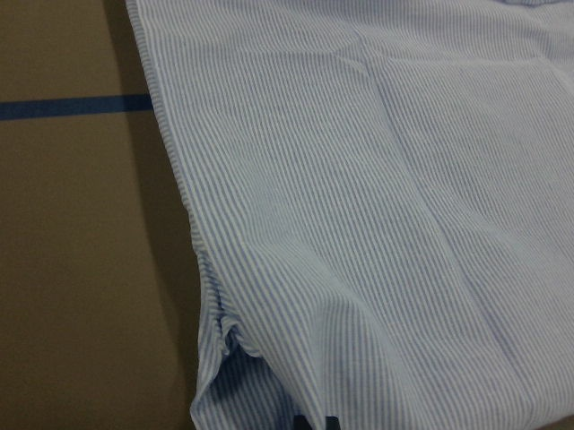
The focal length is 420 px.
1. From where the camera stands, is the spot at pixel (91, 348) or the spot at pixel (345, 36) closer?
spot at pixel (91, 348)
2. From where the camera stands, is the spot at pixel (249, 406) or the spot at pixel (563, 17) closer?
spot at pixel (249, 406)
3. From where the camera stands, is the spot at pixel (96, 241) or the spot at pixel (273, 347) closer?
spot at pixel (273, 347)
